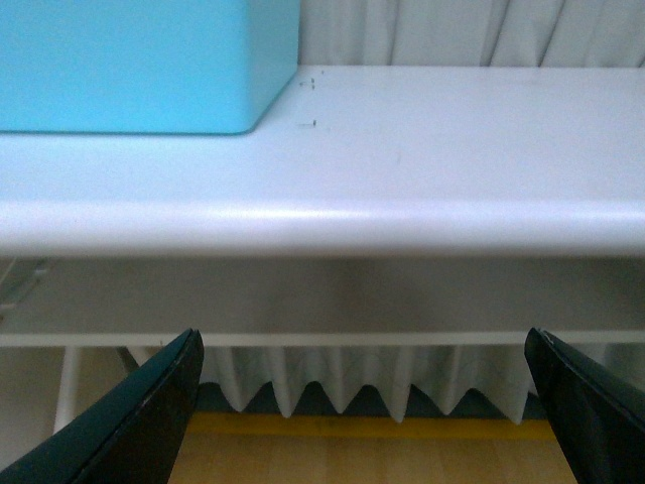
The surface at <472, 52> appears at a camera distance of 0.529 meters.
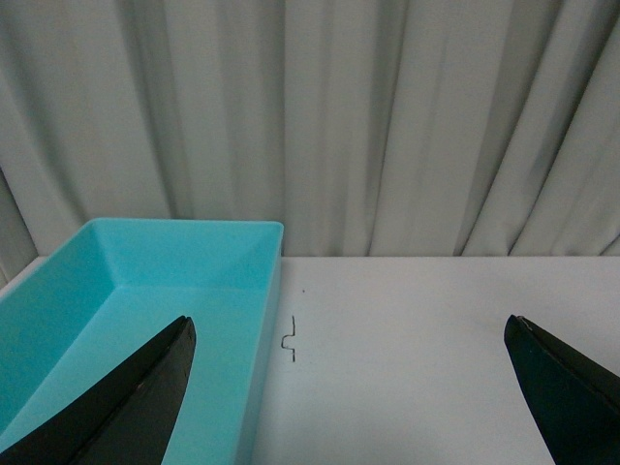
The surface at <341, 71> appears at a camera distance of 0.431 meters.
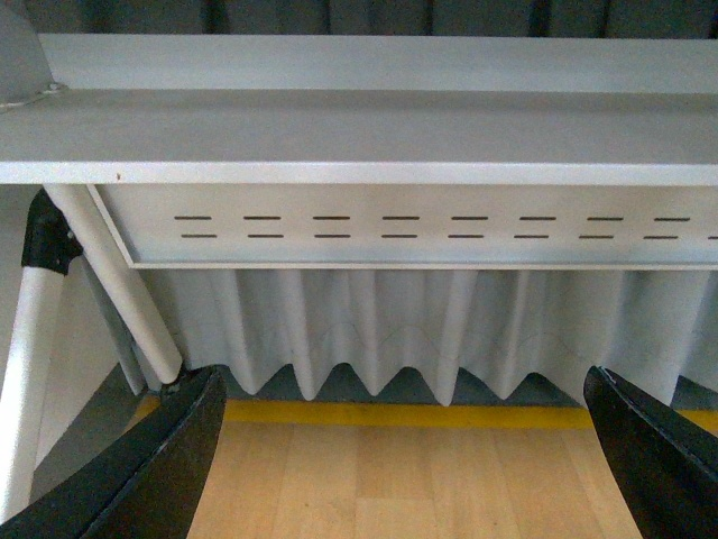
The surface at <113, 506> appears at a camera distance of 0.062 meters.
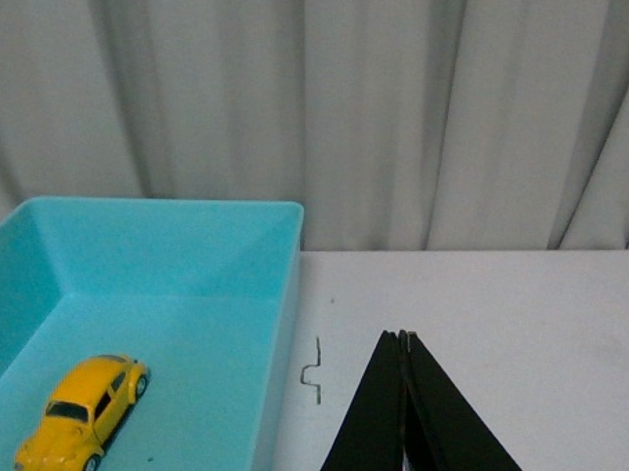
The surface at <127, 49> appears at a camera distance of 0.472 meters.
